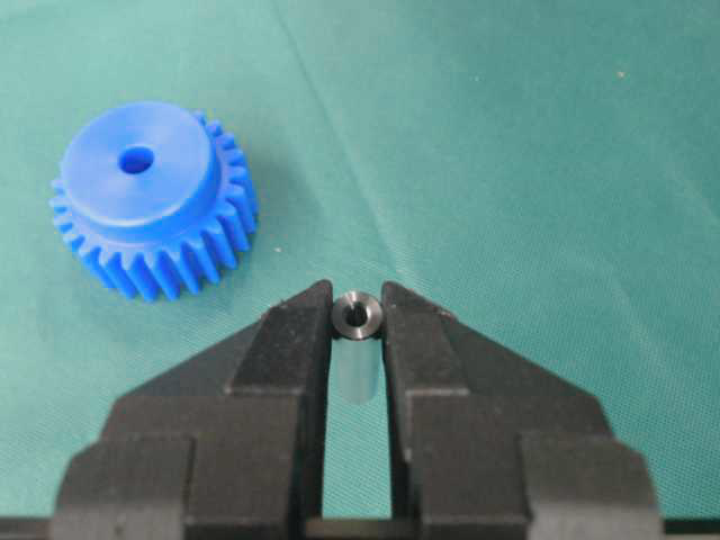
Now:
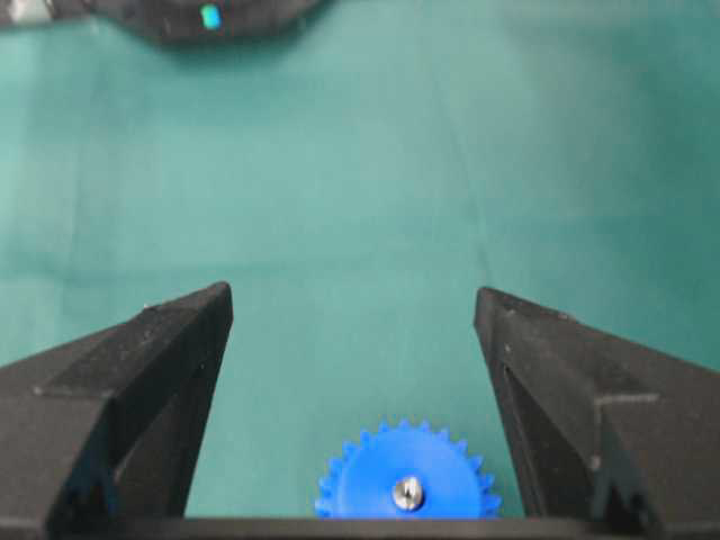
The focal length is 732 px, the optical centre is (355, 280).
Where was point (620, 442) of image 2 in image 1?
on the gripper
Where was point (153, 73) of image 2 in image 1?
out of view
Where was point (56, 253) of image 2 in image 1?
out of view
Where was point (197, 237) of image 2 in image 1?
out of view
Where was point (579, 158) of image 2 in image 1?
out of view
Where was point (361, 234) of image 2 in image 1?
out of view
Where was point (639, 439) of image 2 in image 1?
on the gripper
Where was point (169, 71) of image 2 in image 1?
out of view
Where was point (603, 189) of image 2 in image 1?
out of view
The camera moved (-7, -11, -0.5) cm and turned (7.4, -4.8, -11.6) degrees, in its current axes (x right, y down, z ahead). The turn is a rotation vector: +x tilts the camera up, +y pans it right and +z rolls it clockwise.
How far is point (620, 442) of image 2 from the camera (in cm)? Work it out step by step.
Same point in image 1: it moves with the camera, so can't triangulate
Depth ≈ 8.9 cm
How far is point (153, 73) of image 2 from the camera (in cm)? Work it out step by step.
Same point in image 1: out of view, so can't triangulate
Depth ≈ 51.5 cm
